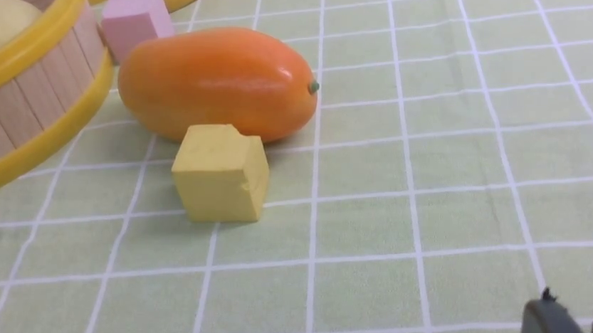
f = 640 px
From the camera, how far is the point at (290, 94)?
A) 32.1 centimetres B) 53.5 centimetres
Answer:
A
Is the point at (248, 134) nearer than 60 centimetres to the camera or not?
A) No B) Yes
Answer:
B
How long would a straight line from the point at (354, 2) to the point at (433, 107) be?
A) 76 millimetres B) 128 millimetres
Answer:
B
